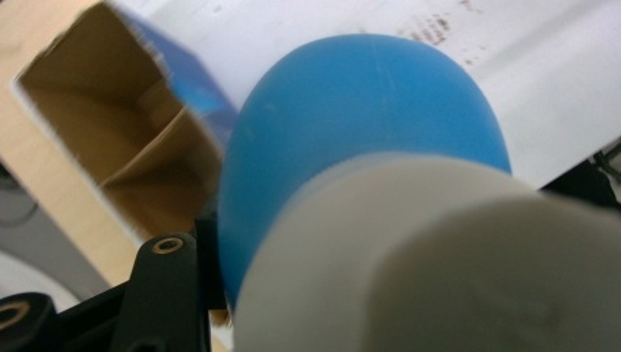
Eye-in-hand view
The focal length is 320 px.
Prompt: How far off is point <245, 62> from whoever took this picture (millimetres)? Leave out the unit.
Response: 387

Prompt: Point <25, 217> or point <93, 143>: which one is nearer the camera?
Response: point <93, 143>

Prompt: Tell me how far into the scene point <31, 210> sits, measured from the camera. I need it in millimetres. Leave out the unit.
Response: 1131

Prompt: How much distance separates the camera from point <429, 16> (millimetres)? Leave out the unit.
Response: 373

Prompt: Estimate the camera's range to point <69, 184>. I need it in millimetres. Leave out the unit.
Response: 435

